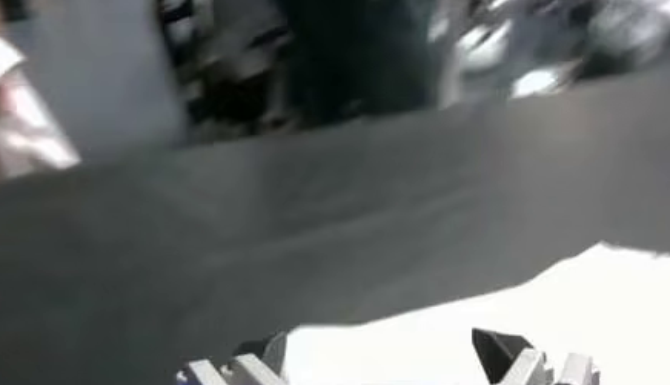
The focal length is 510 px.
Going by depth from the camera, is the T-shirt at <607, 322> the nearer one relative to the surface at <197, 258>?
=> yep
Going by depth from the camera, is the surface at <17, 350> the nearer one relative to the surface at <507, 220>?
=> yep
Going by depth from the camera, is the surface at <540, 307> the nearer one relative to the surface at <394, 181>?
=> yep
